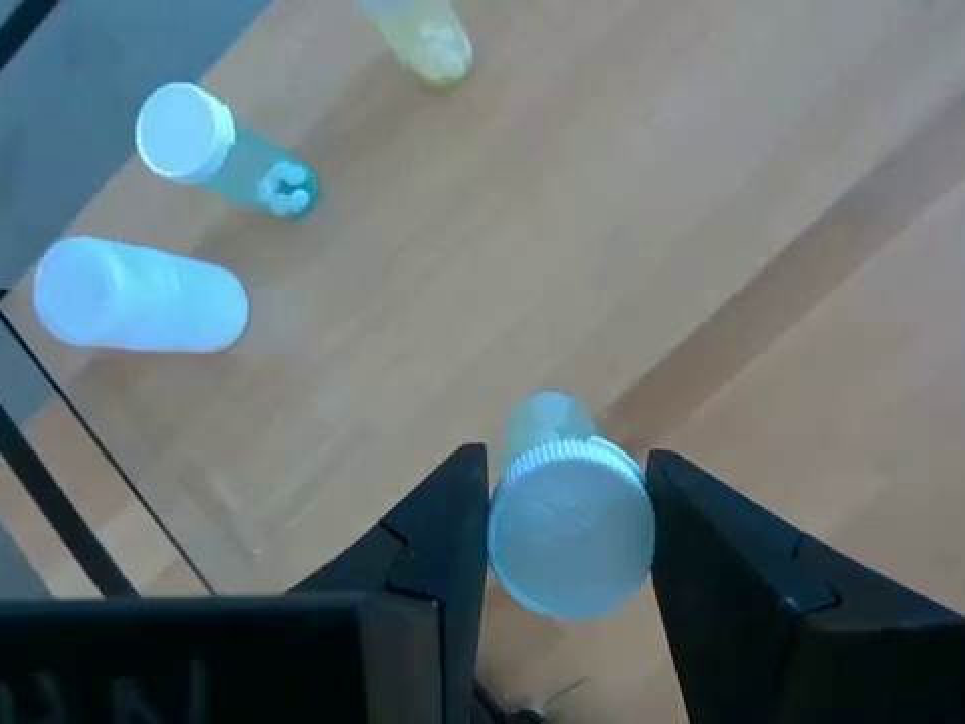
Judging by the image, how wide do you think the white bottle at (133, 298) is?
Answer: Close to 3.2 centimetres.
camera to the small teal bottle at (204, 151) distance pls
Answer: The camera is 17.8 centimetres from the small teal bottle at (204, 151).
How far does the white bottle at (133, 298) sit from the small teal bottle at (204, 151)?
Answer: Approximately 4.8 centimetres.
